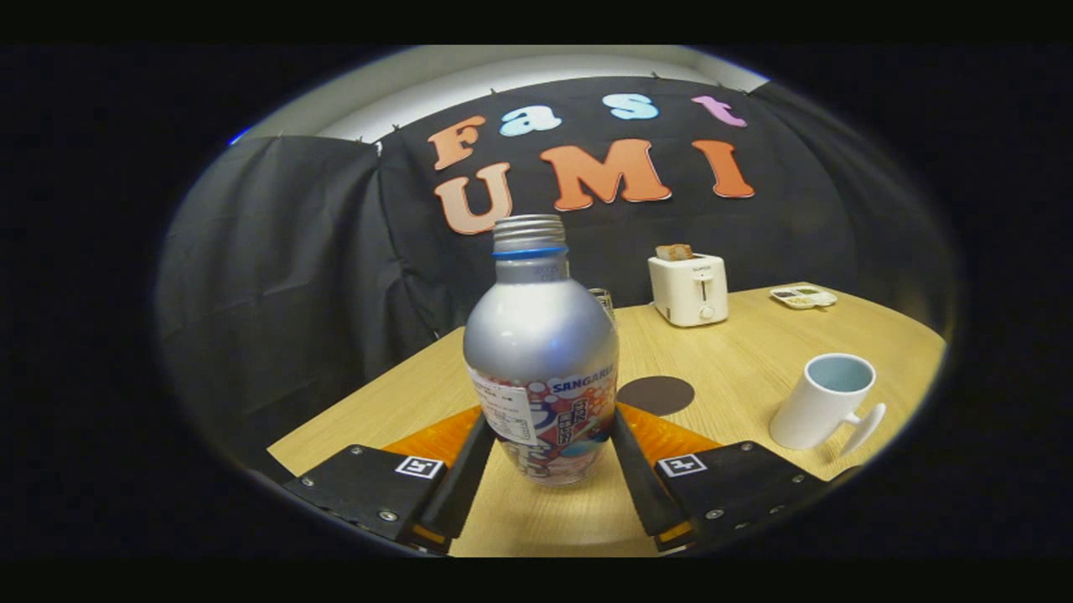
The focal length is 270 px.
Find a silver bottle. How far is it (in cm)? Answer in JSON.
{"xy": [541, 335], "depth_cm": 8.9}
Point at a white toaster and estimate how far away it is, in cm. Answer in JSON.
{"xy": [689, 290], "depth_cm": 48.6}
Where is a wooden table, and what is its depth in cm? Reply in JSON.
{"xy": [737, 352], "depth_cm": 35.9}
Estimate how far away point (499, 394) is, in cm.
9.6
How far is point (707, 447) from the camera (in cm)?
8.0
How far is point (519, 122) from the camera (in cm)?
79.4
